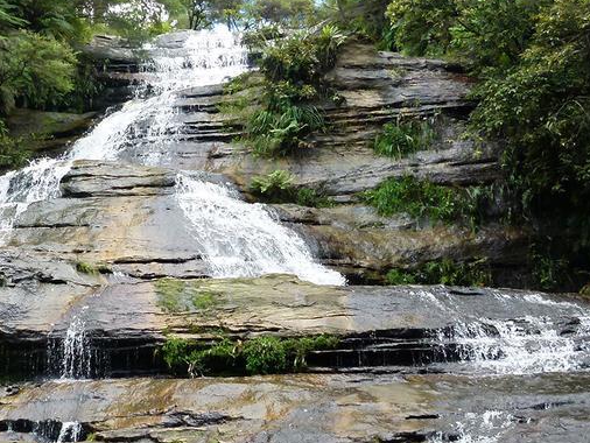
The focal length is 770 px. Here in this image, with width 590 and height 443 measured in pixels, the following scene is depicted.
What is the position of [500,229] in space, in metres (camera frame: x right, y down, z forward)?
(3.38, 0.16, 13.87)

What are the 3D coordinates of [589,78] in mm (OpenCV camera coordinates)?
(4545, -2230, 13422)

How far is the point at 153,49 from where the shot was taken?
24.8 meters

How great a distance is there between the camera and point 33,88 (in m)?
18.5

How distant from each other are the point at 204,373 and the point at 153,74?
587 inches

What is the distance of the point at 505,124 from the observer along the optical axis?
13655 mm

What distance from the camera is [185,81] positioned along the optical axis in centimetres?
2091

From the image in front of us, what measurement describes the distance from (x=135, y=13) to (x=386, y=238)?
1232 cm

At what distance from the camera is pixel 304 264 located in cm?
1227

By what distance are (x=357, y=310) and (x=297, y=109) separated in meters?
7.40

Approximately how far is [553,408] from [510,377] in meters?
1.00

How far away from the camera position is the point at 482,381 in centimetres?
848

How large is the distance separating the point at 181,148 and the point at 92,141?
2319mm

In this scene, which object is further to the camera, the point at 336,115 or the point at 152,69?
the point at 152,69

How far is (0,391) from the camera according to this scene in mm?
8649

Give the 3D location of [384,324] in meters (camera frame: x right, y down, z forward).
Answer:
(1.02, 1.25, 9.51)

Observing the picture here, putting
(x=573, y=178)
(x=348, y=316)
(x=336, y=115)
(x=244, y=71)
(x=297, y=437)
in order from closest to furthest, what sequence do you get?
(x=297, y=437)
(x=348, y=316)
(x=573, y=178)
(x=336, y=115)
(x=244, y=71)

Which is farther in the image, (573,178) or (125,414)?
(573,178)

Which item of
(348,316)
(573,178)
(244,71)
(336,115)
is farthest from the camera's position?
(244,71)

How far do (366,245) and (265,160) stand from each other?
359cm

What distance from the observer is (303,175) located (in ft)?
50.2

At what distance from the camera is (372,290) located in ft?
34.0
